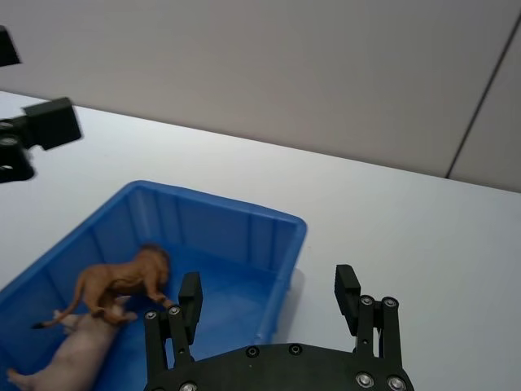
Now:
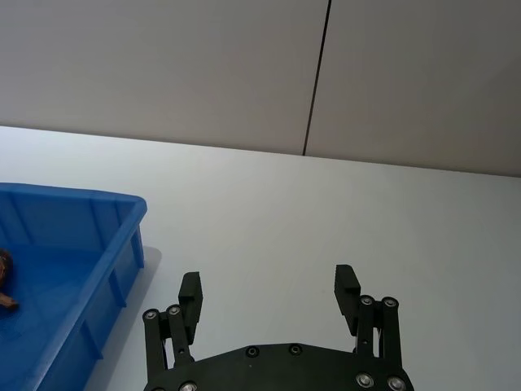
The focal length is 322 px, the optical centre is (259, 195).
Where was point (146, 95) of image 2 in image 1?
[284, 100]
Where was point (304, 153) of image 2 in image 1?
[448, 175]
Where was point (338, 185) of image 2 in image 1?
[497, 221]
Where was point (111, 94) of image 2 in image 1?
[249, 97]
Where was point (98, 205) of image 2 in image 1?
[257, 220]
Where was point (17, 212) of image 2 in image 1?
[178, 215]
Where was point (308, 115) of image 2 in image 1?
[465, 134]
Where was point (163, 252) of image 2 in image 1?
[306, 274]
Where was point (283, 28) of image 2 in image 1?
[456, 35]
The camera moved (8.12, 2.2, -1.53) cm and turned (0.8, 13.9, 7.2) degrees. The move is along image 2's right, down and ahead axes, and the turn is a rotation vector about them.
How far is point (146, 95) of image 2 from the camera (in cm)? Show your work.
Match in image 1: (284, 100)
Lens distortion: small
Corrected for the turn = (284, 100) rotated by (-0.8, -13.9, -7.2) degrees = (194, 106)
Shift in x = 194 - 146 = 48 px
Pixels from centre = 194 - 259 = -65 px
Depth = (focal length * move right - pixels from centre * move ahead) / shift = (322 * 8.12 - (-65) * (-1.53)) / 48 = (2614.64 - 99.45) / 48 = 2515.19 / 48 = 52.4 cm
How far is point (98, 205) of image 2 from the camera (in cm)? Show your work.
Match in image 1: (257, 220)
Lens distortion: small
Corrected for the turn = (257, 220) rotated by (-0.8, -13.9, -7.2) degrees = (181, 230)
Shift in x = 181 - 98 = 83 px
Pixels from centre = 181 - 259 = -78 px
Depth = (focal length * move right - pixels from centre * move ahead) / shift = (322 * 8.12 - (-78) * (-1.53)) / 83 = (2614.64 - 119.34) / 83 = 2495.3 / 83 = 30.1 cm
